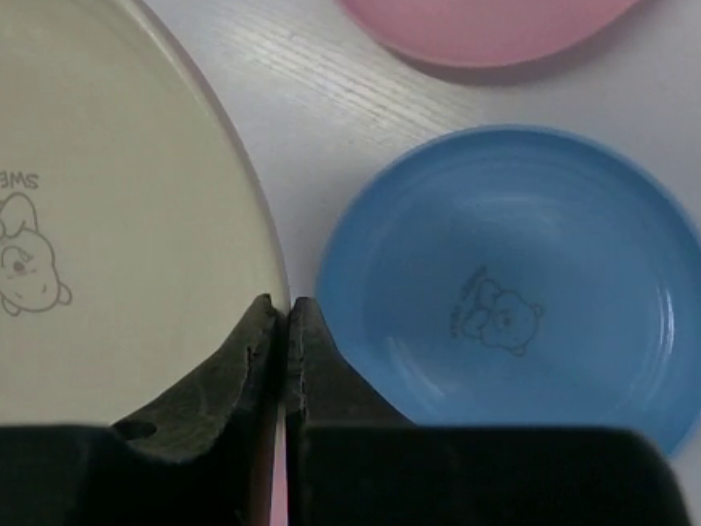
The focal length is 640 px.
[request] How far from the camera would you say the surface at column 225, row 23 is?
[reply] The camera sees the surface at column 225, row 23 at a depth of 0.383 m.
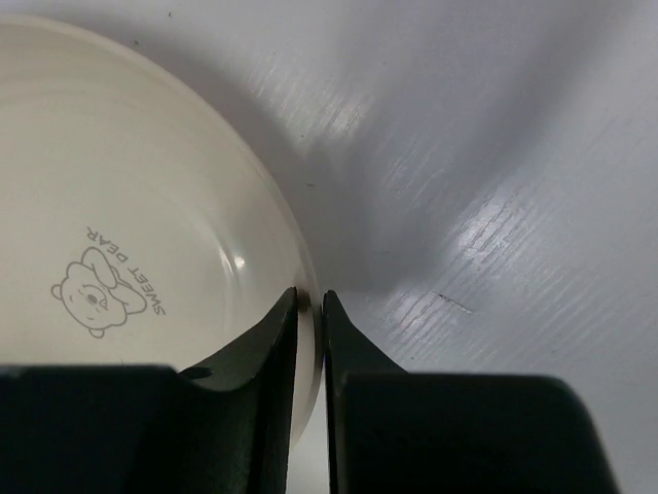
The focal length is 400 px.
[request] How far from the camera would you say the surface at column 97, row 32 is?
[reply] The camera sees the surface at column 97, row 32 at a depth of 0.132 m.
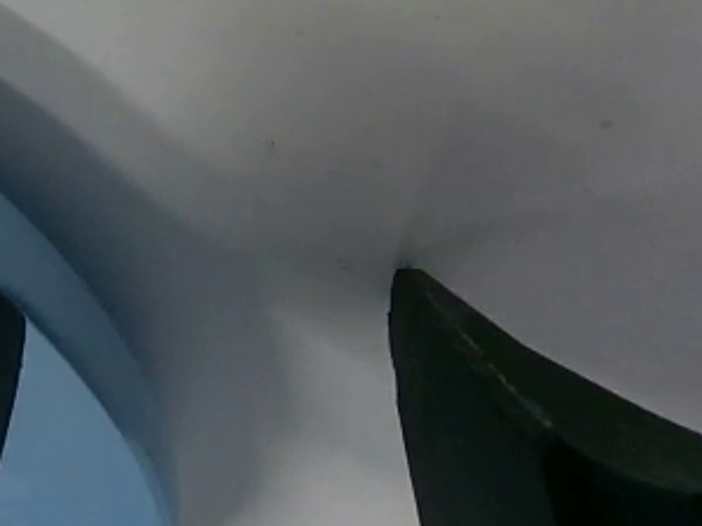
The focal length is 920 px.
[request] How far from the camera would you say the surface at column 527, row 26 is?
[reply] The camera sees the surface at column 527, row 26 at a depth of 0.109 m.
